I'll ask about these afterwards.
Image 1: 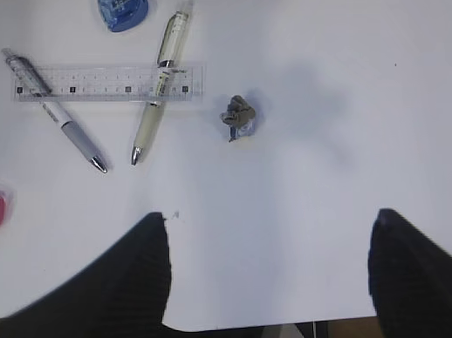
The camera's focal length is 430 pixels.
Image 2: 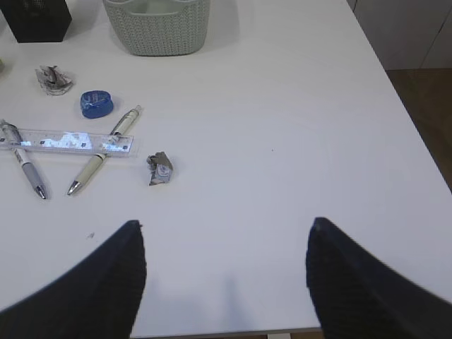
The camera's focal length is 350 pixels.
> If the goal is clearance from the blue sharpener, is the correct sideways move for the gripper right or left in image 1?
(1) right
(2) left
(1)
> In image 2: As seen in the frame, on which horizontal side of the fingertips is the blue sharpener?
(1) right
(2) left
(2)
